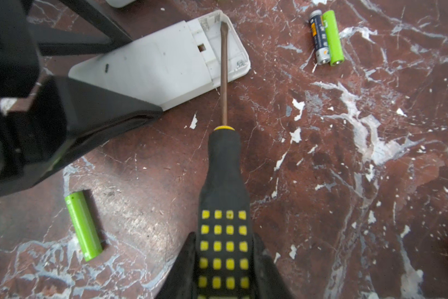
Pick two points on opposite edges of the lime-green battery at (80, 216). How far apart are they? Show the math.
True size: about 4.3 cm
Endpoints: (73, 193), (94, 257)
Size in pixels = sqrt((94 - 73)^2 + (257 - 193)^2) = 67 px
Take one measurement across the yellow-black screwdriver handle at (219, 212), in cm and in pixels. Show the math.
True size: about 2.1 cm
Endpoints: (198, 212), (249, 212)
Size in pixels = 249 - 198 = 51 px
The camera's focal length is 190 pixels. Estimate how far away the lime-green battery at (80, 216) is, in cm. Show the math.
Depth = focal length * true size / size in pixels = 190 * 4.3 / 67 = 12.2 cm
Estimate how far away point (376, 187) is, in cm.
14.9
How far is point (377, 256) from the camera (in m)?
0.142
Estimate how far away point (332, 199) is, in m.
0.146
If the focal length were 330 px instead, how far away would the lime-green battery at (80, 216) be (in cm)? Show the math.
Depth = focal length * true size / size in pixels = 330 * 4.3 / 67 = 21.2 cm
